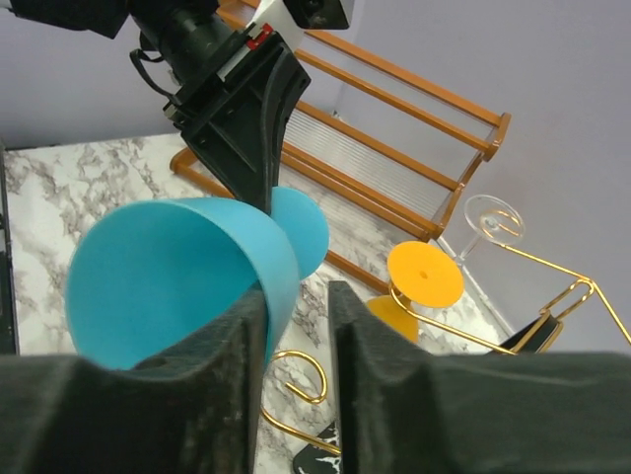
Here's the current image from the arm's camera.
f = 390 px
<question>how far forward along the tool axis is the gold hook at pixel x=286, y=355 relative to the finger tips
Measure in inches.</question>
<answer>6.0 in</answer>
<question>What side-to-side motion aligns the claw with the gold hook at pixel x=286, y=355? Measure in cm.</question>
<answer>left by 3.6 cm</answer>
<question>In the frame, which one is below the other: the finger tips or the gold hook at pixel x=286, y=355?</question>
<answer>the gold hook at pixel x=286, y=355</answer>
